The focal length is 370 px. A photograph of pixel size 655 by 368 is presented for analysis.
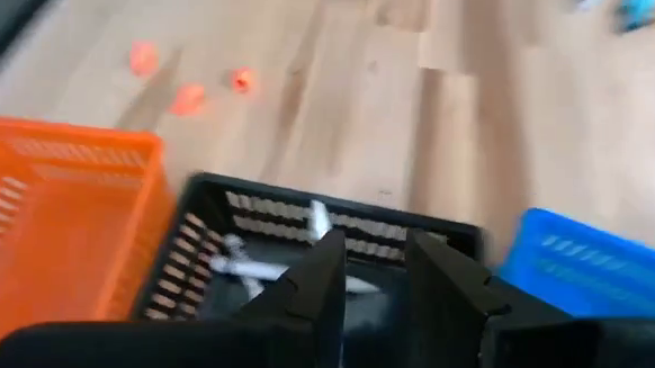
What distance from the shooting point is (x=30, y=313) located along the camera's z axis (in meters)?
0.210

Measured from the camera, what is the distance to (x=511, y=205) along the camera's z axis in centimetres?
24.2

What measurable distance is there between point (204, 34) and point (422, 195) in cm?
21.9

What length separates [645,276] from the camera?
0.185 m

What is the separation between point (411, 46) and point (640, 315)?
0.247 meters

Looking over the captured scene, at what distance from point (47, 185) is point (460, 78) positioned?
30.4 cm

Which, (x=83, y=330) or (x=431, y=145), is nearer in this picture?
(x=83, y=330)

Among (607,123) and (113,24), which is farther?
(113,24)

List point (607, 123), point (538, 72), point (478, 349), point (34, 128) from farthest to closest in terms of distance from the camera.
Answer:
1. point (538, 72)
2. point (607, 123)
3. point (34, 128)
4. point (478, 349)

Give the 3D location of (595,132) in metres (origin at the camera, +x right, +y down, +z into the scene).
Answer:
(0.208, -0.040, 0.269)

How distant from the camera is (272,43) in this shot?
11.85 inches

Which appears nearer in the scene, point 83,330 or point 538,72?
point 83,330

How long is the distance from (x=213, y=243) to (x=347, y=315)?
3.44 inches

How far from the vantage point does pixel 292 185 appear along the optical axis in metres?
0.247

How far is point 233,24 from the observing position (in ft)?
1.014

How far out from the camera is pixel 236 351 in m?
0.035

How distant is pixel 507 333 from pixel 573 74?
321 mm

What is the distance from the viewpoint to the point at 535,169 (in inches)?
10.02

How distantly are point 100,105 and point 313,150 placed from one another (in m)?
0.160

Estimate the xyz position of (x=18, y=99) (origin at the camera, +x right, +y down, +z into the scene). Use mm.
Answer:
(-224, -61, 273)

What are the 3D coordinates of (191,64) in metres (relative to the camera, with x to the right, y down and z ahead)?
(-0.106, -0.094, 0.290)

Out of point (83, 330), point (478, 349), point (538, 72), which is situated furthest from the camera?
point (538, 72)

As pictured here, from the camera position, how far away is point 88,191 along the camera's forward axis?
24.0cm
